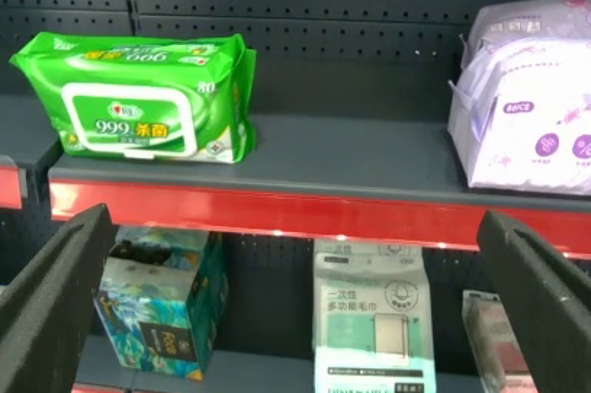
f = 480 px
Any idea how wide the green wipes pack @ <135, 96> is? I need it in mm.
Something like 107 millimetres.
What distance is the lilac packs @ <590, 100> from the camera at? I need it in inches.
I'd say 14.3 inches.
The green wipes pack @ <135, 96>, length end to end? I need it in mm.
My estimate is 186 millimetres.
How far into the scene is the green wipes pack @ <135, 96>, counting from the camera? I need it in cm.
39.8 centimetres, roughly.
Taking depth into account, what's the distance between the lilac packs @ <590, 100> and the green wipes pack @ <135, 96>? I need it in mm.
The distance is about 359 millimetres.
